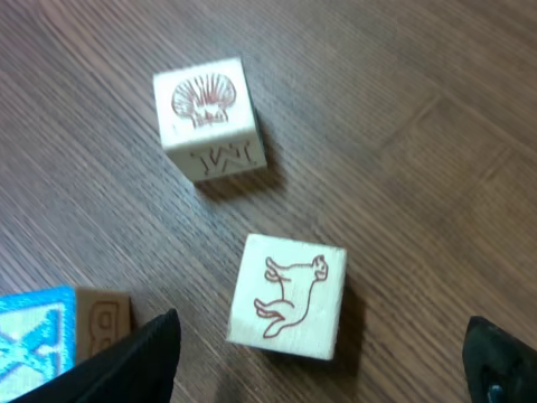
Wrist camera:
How far from the tips of my gripper is the blue-faced cube seen at (43,329), in cm? Digits only.
=> 7.4
how far is the horse cube seen at (292,272) off the gripper line vertically in the hand cam
(in cm)
=> 1.1 up
How should I move — left/right, up/down — so the gripper aims at the shell drawing, in cm?
=> 3.8 to the left, 5.3 up
